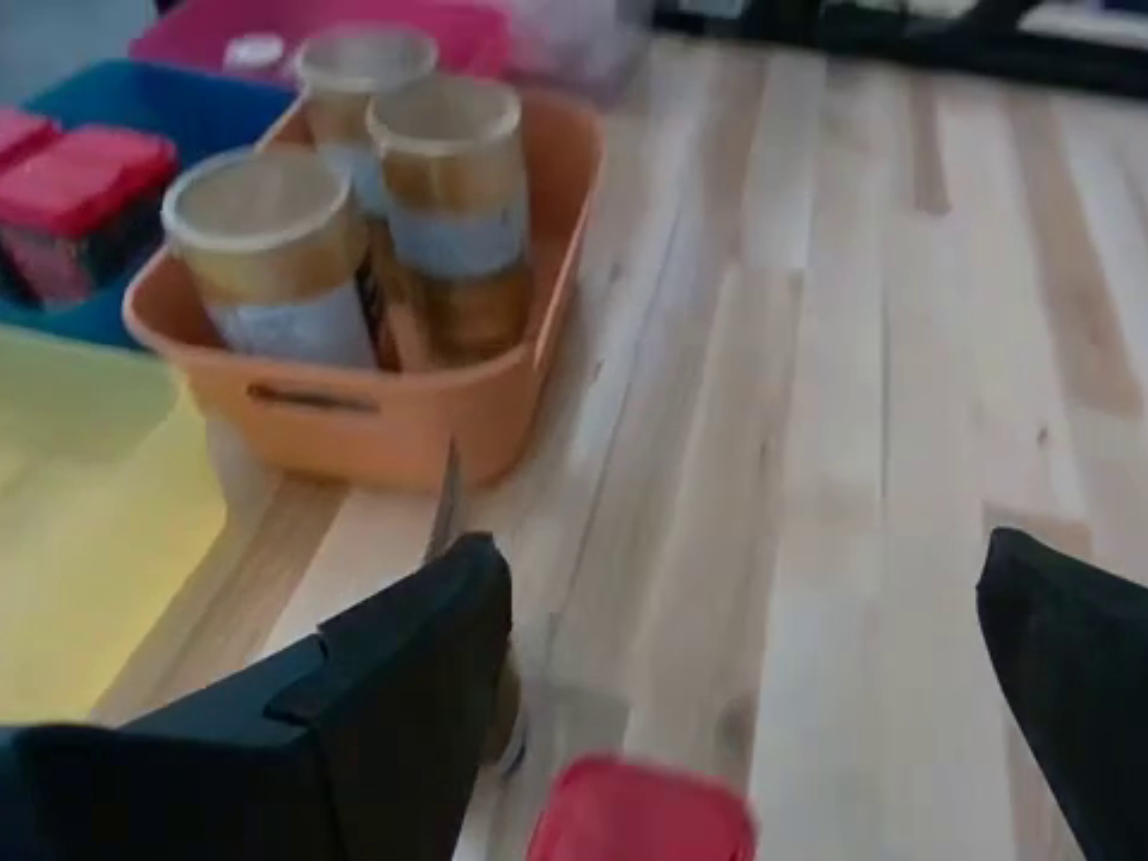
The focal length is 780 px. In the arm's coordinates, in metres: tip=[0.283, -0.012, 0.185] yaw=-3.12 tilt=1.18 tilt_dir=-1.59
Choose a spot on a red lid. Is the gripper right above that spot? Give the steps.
Red lid: pixel (630, 811)
Spot straight below the gripper: (682, 822)
Error right in the picture ≈ -0.011 m
Error up in the picture ≈ 0.001 m
Picture right, in the arm's axes = (cos(yaw), sin(yaw)) = (cos(-3.12), sin(-3.12)) = (-1.000, -0.022)
Picture up, in the arm's axes = (-sin(yaw), cos(yaw)) = (0.022, -1.000)
Move = error right × picture right + error up × picture up = -0.011 × (-1.000, -0.022) + 0.001 × (0.022, -1.000) = (0.011, -0.001) m
Goal = tip + move = (0.283, -0.012) + (0.011, -0.001) = (0.294, -0.013) m
Length of the move = √(0.011² + (-0.001)²) = 0.011 m
Lined up (within 0.02 m)? 0.011 < 0.02, so yes
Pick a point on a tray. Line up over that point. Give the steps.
Tray: pixel (359, 426)
Spot straight below the gripper: (682, 822)
Error right in the picture ≈ -0.115 m
Error up in the picture ≈ 0.142 m
Picture right, in the arm's axes = (cos(yaw), sin(yaw)) = (cos(-3.12), sin(-3.12)) = (-1.000, -0.022)
Picture up, in the arm's axes = (-sin(yaw), cos(yaw)) = (0.022, -1.000)
Move = error right × picture right + error up × picture up = -0.115 × (-1.000, -0.022) + 0.142 × (0.022, -1.000) = (0.118, -0.139) m
Goal = tip + move = (0.283, -0.012) + (0.118, -0.139) = (0.401, -0.151) m
Length of the move = √(0.118² + (-0.139)²) = 0.182 m
Lined up already (within 0.02 m)? 0.182 ≥ 0.02, so no
